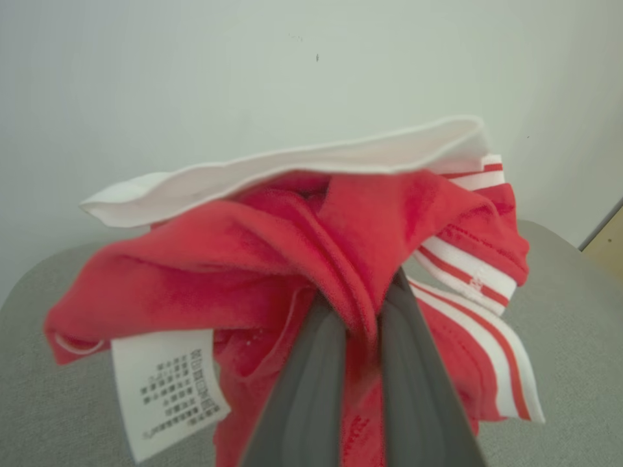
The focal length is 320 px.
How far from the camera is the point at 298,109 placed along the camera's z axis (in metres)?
0.411

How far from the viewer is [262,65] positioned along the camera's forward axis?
36.7 cm

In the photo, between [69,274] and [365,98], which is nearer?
[69,274]

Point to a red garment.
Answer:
(243,272)

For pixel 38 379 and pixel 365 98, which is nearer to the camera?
pixel 38 379

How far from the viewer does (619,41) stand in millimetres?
424

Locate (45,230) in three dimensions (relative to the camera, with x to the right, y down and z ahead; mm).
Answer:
(-361, -4, 466)

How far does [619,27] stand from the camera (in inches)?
15.91

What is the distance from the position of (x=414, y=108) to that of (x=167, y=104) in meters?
0.315

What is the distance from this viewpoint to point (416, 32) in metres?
0.367

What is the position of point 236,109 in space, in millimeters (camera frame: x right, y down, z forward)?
(-90, -151, 397)

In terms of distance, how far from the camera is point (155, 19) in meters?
0.319

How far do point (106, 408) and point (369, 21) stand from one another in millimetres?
432

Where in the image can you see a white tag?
(168, 383)

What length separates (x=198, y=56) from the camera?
35.0 cm

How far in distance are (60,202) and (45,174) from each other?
0.043 m

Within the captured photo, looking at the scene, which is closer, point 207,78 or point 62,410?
point 62,410

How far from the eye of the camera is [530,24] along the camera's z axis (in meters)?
0.378

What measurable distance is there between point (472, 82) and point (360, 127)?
0.169 metres
